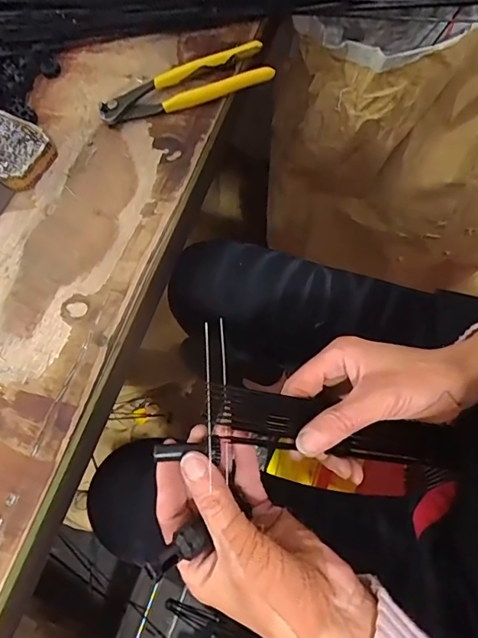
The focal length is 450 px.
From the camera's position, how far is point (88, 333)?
35.8 cm

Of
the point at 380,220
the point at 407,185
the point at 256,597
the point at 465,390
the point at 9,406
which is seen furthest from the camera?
the point at 380,220

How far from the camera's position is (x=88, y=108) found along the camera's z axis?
439 mm

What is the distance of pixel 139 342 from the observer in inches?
37.45

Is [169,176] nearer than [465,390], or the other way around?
[465,390]

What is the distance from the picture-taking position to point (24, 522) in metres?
0.311

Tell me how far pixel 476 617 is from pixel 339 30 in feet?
2.046

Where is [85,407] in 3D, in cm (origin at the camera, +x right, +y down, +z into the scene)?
(-11.7, 6.8, 34.2)

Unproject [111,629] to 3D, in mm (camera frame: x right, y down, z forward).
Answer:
(-250, 612, 880)

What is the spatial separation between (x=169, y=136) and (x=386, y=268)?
451 millimetres

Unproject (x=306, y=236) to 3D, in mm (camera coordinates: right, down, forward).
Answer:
(111, -136, 741)

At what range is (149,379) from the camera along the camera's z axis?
3.205 feet

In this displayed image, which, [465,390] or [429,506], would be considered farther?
[429,506]

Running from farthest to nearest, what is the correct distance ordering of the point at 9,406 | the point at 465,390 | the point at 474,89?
the point at 474,89, the point at 9,406, the point at 465,390

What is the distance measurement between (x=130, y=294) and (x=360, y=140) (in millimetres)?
340

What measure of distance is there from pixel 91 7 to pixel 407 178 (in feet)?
1.319

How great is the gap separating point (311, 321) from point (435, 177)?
0.909ft

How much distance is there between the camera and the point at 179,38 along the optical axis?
1.488 feet

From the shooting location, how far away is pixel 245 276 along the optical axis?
0.429 m

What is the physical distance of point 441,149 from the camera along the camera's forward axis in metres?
0.527

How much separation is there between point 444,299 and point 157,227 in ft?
0.971

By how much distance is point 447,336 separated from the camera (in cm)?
42.1

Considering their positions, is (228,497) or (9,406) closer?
(228,497)
